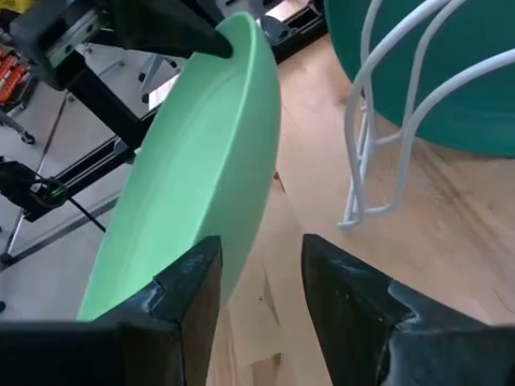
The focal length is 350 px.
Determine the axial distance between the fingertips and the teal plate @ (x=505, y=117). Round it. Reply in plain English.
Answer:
That'd be 17 cm.
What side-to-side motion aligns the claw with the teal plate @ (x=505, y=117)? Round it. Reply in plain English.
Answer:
Probably 20 cm to the right.
